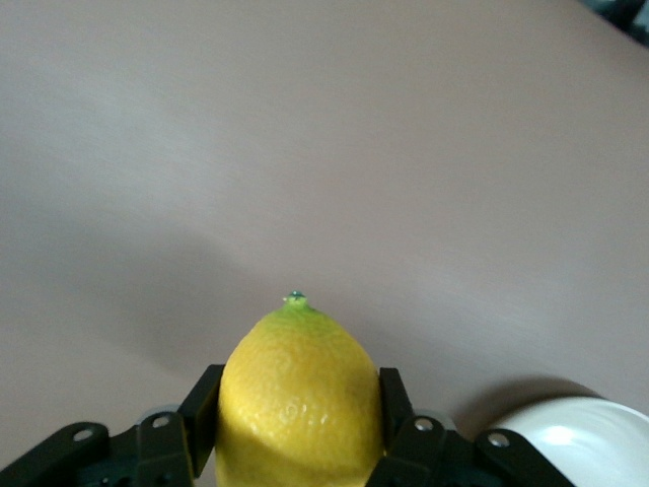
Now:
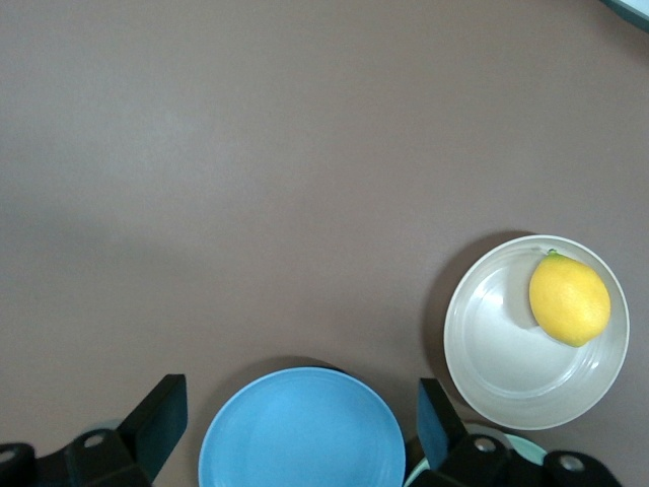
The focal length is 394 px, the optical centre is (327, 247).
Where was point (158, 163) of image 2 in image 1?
[29, 251]
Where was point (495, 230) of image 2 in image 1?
[518, 373]
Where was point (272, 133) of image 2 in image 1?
[208, 218]
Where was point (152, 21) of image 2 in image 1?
[37, 38]
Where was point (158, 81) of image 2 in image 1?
[39, 128]
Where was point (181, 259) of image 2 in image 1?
[51, 396]
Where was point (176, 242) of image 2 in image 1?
[47, 371]
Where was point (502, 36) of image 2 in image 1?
[548, 104]
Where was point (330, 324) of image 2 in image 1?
out of view
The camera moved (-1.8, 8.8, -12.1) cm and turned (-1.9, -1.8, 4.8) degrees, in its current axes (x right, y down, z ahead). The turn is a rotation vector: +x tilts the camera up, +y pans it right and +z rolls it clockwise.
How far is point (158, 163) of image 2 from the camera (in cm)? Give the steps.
Match in image 1: (29, 251)
Lens distortion: small
Without the rotation = (29, 251) rotated by (1.9, 1.8, -4.8) degrees = (49, 262)
Parallax in x = 49 - 158 = -109 px
Pixels from centre = 49 - 327 = -278 px
Depth = (focal length · move right - pixels from centre · move ahead) / parallax = (394 · (-1.8) - (-278) · (-12.1)) / (-109) = (-709.2 - 3363.8) / (-109) = -4073 / (-109) = 37.4 cm
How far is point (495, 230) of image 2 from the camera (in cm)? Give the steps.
Match in image 1: (518, 373)
Lens distortion: small
Without the rotation = (518, 373) rotated by (1.9, 1.8, -4.8) degrees = (541, 344)
Parallax in y = 344 - 230 = 114 px
Pixels from centre = 344 - 247 = 97 px
Depth = (focal length · move down - pixels from centre · move ahead) / parallax = (394 · 8.8 - 97 · (-12.1)) / 114 = (3467.2 - (-1173.7)) / 114 = 4640.9 / 114 = 40.7 cm
